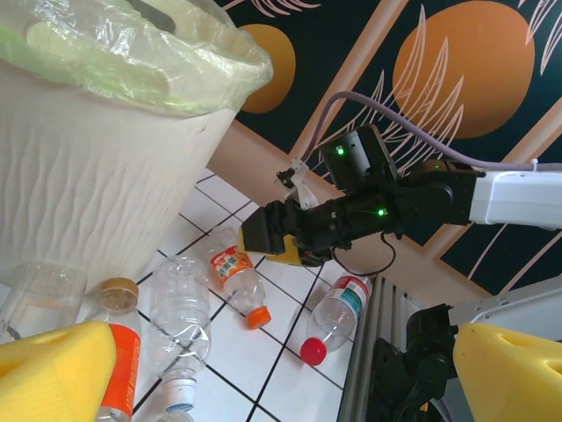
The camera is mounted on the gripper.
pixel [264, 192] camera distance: 81 centimeters
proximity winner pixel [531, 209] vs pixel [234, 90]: Pixel [234, 90]
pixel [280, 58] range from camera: 71 centimeters
